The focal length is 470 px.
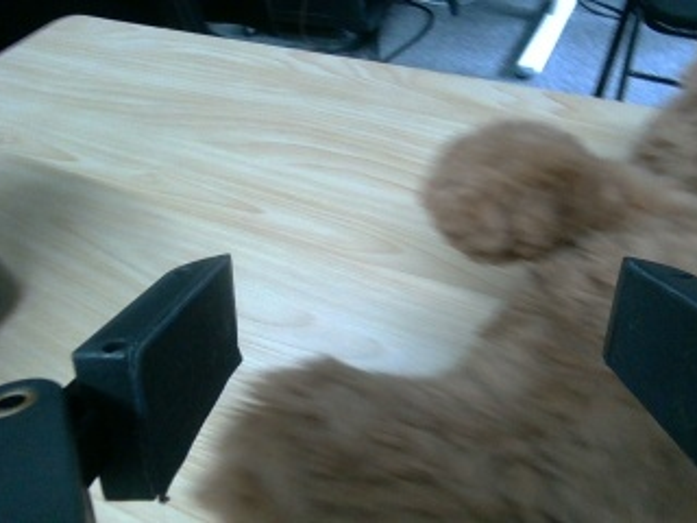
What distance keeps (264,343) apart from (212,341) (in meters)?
0.166

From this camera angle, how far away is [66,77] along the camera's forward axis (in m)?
0.468

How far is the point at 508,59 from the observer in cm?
142.8

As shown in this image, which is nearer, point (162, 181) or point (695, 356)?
point (695, 356)

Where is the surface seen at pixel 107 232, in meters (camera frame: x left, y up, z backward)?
(0.160, 0.020, -0.323)

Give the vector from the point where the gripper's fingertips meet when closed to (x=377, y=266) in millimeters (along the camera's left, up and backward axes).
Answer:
(-2, 5, -161)

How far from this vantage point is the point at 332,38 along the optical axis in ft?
5.117

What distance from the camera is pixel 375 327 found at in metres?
0.248

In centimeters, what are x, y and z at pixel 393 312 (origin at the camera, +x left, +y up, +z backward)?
(-2.4, -2.7, -25.3)

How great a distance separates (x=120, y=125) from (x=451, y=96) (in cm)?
27.3

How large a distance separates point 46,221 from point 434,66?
4.426 ft

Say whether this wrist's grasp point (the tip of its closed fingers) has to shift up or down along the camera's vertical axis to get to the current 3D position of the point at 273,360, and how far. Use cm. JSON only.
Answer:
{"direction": "down", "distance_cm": 4.2}

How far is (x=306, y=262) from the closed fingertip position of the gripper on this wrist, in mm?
176

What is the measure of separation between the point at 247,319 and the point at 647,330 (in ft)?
0.695

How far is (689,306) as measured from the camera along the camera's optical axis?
0.246 ft

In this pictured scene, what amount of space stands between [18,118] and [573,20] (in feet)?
5.341

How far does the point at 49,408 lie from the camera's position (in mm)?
61

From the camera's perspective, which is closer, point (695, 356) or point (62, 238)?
point (695, 356)

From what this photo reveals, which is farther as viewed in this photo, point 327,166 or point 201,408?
point 327,166

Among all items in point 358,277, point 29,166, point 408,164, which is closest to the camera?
point 358,277

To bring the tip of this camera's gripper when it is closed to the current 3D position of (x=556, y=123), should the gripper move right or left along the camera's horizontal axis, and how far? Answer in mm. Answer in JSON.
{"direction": "right", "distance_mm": 134}

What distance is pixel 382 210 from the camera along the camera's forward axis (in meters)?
0.301

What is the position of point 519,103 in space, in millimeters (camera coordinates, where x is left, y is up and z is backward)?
(-129, 119, -349)

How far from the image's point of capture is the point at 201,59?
45.4 cm

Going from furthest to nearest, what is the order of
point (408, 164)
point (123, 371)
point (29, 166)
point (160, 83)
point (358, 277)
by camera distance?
point (160, 83), point (29, 166), point (408, 164), point (358, 277), point (123, 371)

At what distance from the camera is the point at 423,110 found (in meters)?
0.359

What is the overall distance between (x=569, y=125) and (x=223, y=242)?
0.251 metres
